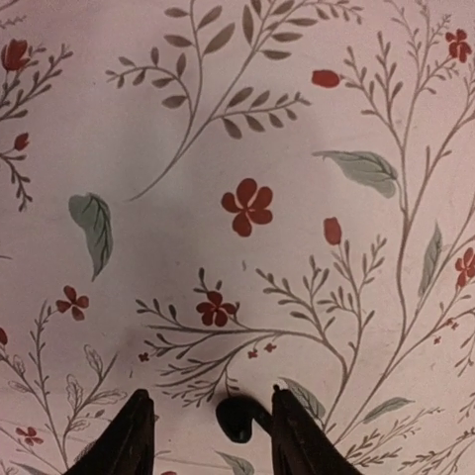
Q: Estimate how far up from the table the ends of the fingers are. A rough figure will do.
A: I'd estimate 2 centimetres.
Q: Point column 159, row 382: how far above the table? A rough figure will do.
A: Its height is 0 centimetres.
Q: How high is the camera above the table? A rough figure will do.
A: It's 10 centimetres up.
